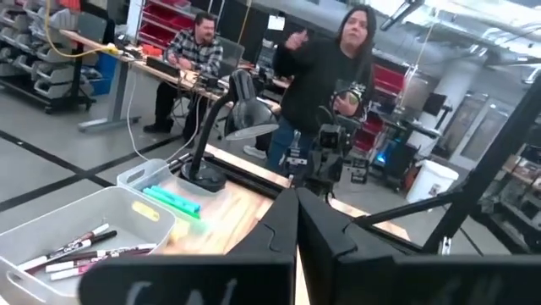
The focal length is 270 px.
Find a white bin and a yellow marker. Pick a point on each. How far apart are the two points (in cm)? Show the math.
White bin: pixel (436, 177), depth ≈ 367.7 cm
Yellow marker: pixel (139, 207), depth ≈ 48.1 cm
Offset in the image plane ≈ 246.0 cm
Depth offset = 367.7 − 48.1 = 319.6 cm
Distance = √(offset in the image plane² + depth offset²) = √(246.0² + 319.6²) = 403.3 cm
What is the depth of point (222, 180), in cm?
73.3
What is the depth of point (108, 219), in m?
0.486
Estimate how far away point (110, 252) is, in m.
0.432
